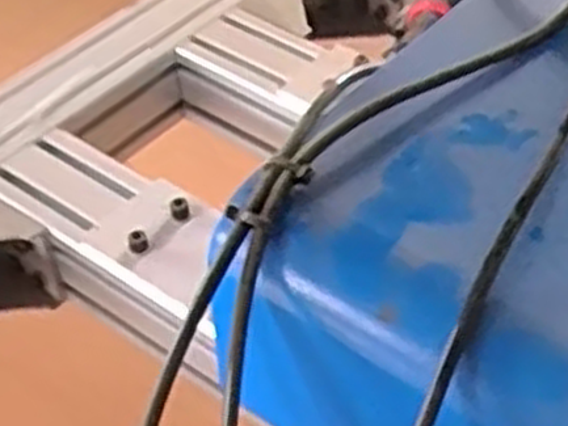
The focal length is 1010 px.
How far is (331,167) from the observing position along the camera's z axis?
1.577ft

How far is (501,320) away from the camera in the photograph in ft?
1.375

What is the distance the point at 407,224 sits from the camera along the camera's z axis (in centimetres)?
46.1

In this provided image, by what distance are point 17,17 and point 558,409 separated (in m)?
0.966

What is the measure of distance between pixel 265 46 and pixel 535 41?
0.330m

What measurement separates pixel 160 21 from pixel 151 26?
0.010 meters

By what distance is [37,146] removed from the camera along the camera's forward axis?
74.7 cm

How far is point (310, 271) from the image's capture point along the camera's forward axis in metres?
0.460

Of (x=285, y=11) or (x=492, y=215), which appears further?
(x=285, y=11)

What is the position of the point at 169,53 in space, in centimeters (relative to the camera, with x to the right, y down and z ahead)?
(-9.2, -12.9, 82.5)

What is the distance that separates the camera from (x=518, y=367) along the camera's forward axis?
0.408 m

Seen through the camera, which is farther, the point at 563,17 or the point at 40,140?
the point at 40,140

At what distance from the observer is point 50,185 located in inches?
28.34

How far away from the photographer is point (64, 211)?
69.2 centimetres

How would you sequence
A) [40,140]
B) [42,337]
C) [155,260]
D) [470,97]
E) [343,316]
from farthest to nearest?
1. [42,337]
2. [40,140]
3. [155,260]
4. [470,97]
5. [343,316]

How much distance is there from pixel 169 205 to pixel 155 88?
184 mm

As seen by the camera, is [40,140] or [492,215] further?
[40,140]

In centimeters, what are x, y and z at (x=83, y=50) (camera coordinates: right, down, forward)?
(-16.2, -13.2, 83.3)

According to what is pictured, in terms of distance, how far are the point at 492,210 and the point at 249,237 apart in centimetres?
11.3

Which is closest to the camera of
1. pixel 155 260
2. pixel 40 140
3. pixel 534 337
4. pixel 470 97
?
pixel 534 337

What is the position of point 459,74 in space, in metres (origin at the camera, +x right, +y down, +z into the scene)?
(0.092, -0.073, 0.527)

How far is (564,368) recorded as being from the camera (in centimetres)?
40.3

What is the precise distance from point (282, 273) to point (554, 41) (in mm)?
212
